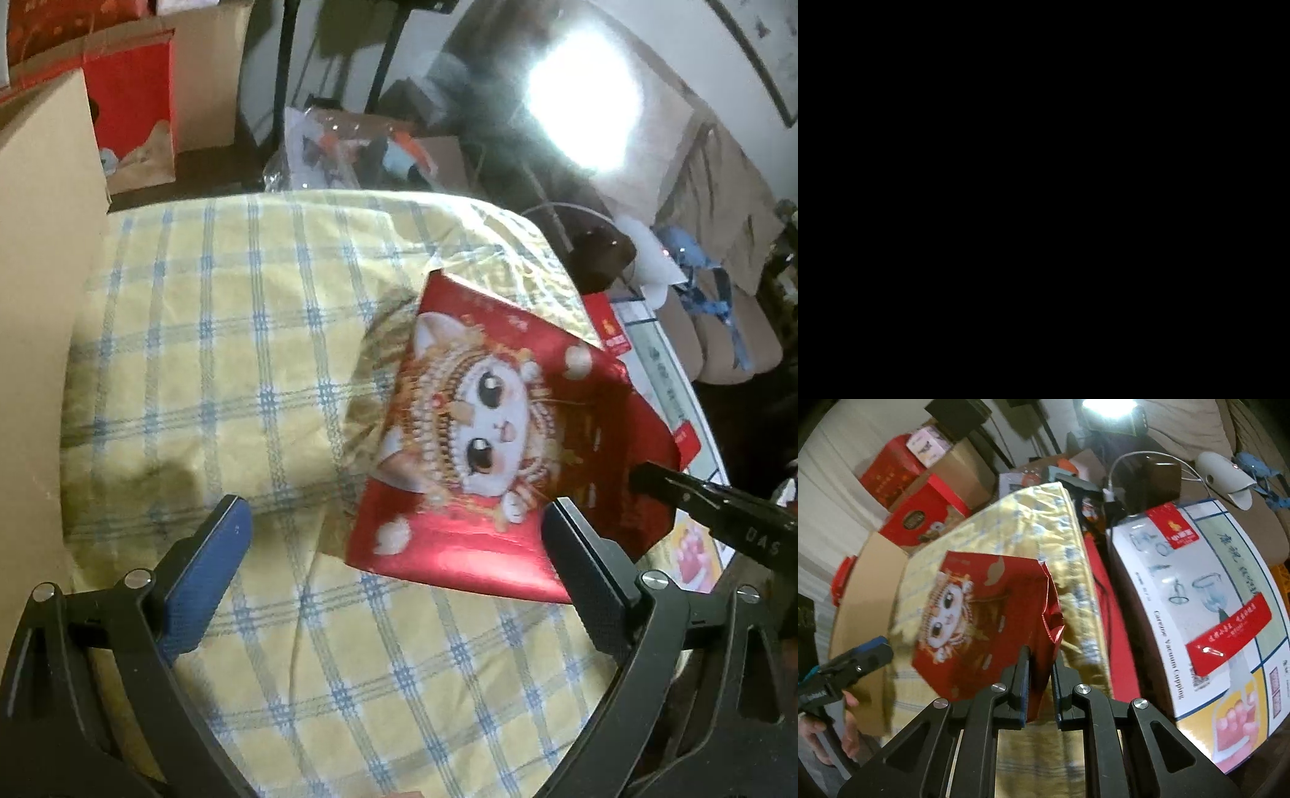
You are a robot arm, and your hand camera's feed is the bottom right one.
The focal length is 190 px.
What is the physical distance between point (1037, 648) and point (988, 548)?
16.6 cm

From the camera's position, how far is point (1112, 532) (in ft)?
0.86

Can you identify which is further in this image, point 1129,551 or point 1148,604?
point 1129,551

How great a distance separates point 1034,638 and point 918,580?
10.73 inches

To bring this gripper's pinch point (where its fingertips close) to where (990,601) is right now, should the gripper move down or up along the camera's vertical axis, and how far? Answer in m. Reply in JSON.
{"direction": "up", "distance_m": 0.038}

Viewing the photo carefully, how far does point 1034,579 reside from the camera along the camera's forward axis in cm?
14.4

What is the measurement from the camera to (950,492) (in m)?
0.54

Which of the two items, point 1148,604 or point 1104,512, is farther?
point 1104,512

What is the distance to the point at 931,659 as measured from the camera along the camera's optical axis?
0.562 ft

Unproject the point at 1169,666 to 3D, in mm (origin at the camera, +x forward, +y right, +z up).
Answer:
(168, 148, -73)

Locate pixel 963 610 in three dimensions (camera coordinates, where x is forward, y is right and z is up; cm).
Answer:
(17.1, -7.2, -0.7)

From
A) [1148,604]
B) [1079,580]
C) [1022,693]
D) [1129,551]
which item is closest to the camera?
[1022,693]

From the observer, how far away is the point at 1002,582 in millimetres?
157

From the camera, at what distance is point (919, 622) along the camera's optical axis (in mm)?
235

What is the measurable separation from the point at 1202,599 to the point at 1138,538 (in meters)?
0.13

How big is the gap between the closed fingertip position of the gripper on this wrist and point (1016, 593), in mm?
51

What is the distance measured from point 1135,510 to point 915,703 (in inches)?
19.94

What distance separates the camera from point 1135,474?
253mm

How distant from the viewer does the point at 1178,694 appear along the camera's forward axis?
15.0 cm

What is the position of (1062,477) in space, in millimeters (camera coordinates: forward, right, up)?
(426, 60, 336)

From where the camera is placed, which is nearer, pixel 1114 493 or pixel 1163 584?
pixel 1163 584

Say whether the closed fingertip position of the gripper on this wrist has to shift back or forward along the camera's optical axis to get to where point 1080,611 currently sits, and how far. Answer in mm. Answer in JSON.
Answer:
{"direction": "forward", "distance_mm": 20}

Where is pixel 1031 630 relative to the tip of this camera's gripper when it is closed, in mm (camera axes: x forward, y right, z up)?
(3, -6, 16)

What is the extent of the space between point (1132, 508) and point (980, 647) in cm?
38.5

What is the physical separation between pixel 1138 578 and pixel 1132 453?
0.806 feet

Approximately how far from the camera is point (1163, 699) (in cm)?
17.4

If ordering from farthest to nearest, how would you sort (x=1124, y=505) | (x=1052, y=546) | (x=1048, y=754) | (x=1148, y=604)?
(x=1124, y=505) > (x=1148, y=604) > (x=1052, y=546) > (x=1048, y=754)
